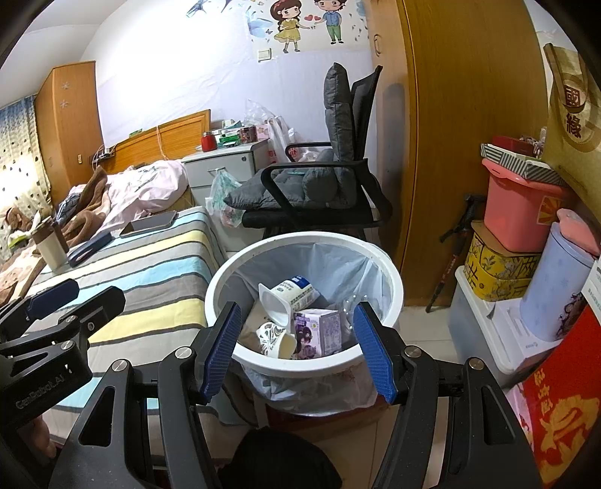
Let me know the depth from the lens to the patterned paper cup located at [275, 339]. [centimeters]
Around 24.4 cm.

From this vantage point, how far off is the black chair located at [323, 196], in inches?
The depth is 26.4 in.

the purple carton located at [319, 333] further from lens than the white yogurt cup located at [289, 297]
No

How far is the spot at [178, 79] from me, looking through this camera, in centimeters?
Estimated at 119.0 cm.

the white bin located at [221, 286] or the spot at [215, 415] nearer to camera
The spot at [215, 415], I think.

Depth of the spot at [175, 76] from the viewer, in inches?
46.3 in from the camera.

